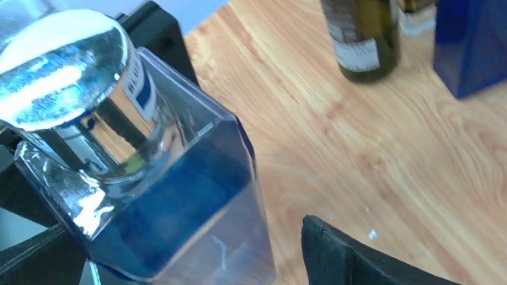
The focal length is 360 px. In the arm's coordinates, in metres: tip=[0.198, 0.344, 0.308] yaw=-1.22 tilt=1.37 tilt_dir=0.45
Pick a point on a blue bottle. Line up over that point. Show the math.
Blue bottle: at (134, 159)
Where the gripper would land: (194, 224)
Error right in the picture ≈ 0.017 m (measured parallel to the ground, though from here the point appears left of the landing spot)
Error up in the picture ≈ -0.007 m (measured parallel to the ground, though from here the point appears above the landing spot)
Picture right, in the arm's axes = (cos(yaw), sin(yaw)) = (cos(-1.22), sin(-1.22)) = (0.344, -0.939)
Picture up, in the arm's axes = (-sin(yaw), cos(yaw)) = (0.939, 0.344)
Move = error right × picture right + error up × picture up = 0.017 × (0.344, -0.939) + (-0.007) × (0.939, 0.344) = (-0.001, -0.018) m
Goal = tip + move = (0.198, 0.344) + (-0.001, -0.018) = (0.197, 0.326) m
Distance to move = √((-0.001)² + (-0.018)²) = 0.018 m
Lined up before moving (within 0.02 m)? 0.018 < 0.02, so yes
